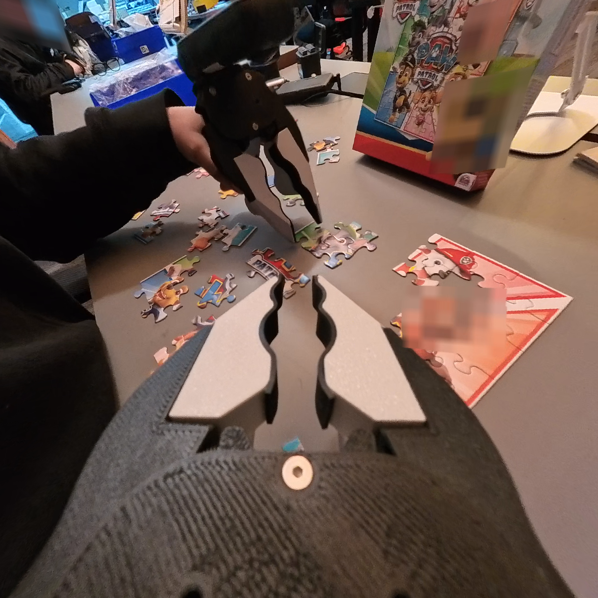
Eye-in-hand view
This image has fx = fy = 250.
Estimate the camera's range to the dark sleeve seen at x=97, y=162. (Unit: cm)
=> 26.4
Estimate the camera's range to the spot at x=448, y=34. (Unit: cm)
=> 24.0
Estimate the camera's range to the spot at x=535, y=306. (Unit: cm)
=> 19.6
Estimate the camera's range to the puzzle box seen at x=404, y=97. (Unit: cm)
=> 28.8
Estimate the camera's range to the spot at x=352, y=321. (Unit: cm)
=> 9.6
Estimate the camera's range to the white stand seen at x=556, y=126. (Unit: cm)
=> 32.0
